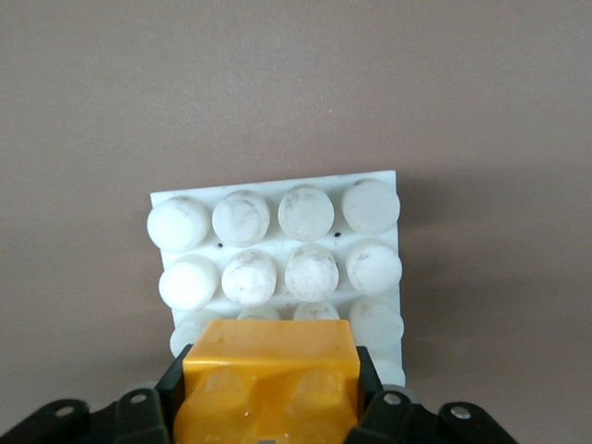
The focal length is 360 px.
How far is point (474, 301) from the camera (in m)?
0.207
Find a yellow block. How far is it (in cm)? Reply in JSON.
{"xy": [268, 381], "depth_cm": 12.7}
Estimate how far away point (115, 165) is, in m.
0.190
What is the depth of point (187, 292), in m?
0.183
